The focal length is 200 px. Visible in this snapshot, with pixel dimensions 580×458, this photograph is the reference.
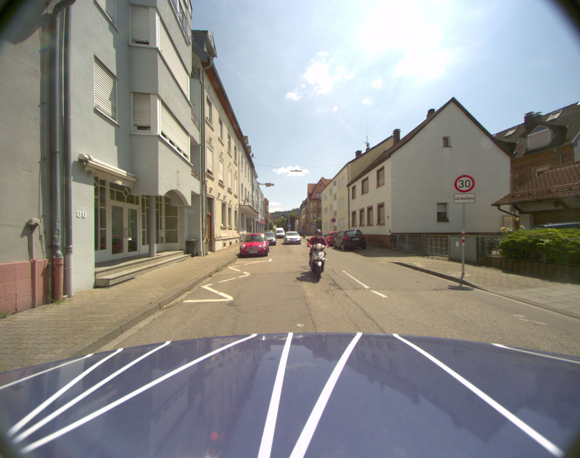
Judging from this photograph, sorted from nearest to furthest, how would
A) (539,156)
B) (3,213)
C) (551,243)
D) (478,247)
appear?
(3,213), (551,243), (478,247), (539,156)

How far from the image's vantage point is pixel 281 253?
14986mm

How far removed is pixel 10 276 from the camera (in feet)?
11.5

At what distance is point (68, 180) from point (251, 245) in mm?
8449

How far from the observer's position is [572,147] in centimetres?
1660

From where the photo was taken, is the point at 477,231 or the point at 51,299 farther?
the point at 477,231

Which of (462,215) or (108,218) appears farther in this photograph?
(462,215)

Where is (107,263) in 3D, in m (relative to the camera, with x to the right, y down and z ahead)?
(-6.24, 1.11, 6.93)

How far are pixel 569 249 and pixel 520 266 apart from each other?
50.9 inches

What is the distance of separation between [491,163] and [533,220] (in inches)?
220

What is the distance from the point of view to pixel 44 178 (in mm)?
3989

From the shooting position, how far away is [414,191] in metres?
15.1

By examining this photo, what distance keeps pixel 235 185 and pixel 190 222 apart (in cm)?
954

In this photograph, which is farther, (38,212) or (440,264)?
(440,264)

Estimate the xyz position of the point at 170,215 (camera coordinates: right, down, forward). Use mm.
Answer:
(-6603, -851, 11131)

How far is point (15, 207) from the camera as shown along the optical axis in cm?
361

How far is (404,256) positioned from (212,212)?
12316 millimetres

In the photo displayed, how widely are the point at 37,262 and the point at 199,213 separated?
7545mm

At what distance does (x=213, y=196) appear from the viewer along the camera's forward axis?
44.2 ft

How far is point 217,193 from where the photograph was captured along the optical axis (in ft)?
46.8

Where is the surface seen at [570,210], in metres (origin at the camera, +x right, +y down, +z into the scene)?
(14.56, -1.05, 10.61)

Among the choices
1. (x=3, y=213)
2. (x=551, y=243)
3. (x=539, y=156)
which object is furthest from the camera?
(x=539, y=156)

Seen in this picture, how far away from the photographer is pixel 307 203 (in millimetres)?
71662
